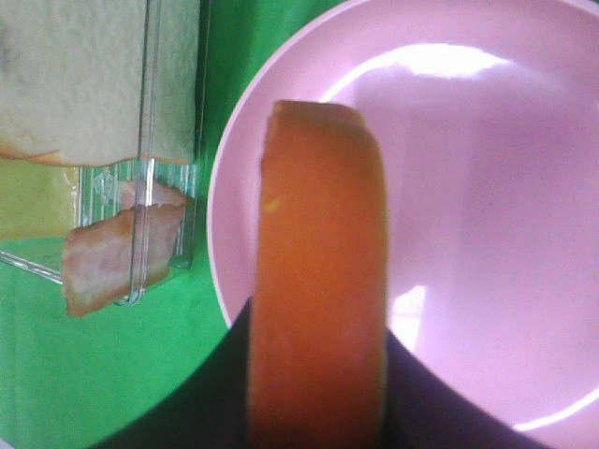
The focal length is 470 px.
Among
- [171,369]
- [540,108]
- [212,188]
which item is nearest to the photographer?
[540,108]

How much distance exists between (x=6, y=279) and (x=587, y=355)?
1.215ft

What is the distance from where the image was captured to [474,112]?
18.6 cm

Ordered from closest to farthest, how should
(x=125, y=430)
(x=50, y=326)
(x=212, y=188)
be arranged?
1. (x=125, y=430)
2. (x=212, y=188)
3. (x=50, y=326)

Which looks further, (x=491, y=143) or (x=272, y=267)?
(x=491, y=143)

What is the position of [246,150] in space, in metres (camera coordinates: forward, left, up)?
(0.225, 0.026, 0.028)

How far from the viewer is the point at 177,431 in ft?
0.206

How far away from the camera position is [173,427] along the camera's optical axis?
2.50 inches

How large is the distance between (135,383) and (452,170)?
236 mm

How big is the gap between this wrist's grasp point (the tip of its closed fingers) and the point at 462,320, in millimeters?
102

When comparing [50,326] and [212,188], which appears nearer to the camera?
[212,188]

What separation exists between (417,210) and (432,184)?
1.3 centimetres

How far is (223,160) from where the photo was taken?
22.0 cm

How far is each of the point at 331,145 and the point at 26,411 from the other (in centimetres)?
39.4

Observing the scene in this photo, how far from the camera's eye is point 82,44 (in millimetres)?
186

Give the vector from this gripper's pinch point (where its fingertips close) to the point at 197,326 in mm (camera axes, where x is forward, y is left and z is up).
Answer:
(150, 59, -37)

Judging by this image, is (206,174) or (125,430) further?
(206,174)

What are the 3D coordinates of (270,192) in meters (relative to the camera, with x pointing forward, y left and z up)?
(0.069, 0.004, 0.002)

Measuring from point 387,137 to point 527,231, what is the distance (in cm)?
6.7

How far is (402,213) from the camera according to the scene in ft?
0.668

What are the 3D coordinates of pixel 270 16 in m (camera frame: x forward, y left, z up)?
(0.234, 0.015, 0.095)

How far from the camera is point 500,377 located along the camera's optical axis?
7.52 inches

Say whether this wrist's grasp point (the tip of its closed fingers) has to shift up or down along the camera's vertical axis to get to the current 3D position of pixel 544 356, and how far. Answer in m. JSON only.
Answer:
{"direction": "down", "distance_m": 0.026}

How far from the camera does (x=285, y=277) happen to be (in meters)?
0.066

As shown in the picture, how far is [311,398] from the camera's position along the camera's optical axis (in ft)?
0.206

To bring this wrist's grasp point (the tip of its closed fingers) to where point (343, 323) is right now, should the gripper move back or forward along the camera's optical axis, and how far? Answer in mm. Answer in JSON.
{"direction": "back", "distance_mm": 55}

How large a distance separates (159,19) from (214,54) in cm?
4.1
